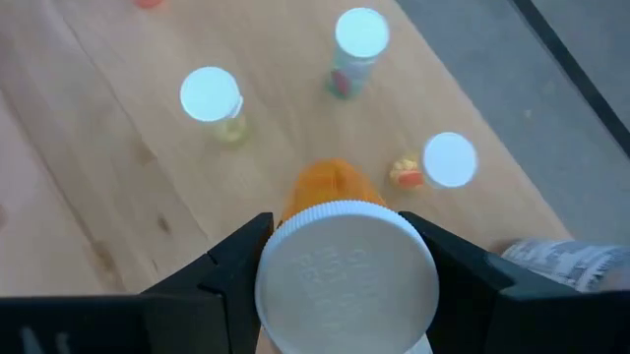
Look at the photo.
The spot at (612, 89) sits 1289 millimeters from the camera.
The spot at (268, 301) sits 73 millimeters from the camera.
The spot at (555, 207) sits 1206 millimeters from the camera.
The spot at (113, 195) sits 331 millimeters from the camera.
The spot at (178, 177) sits 197 millimeters from the camera.
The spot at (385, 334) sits 74 millimeters from the camera.
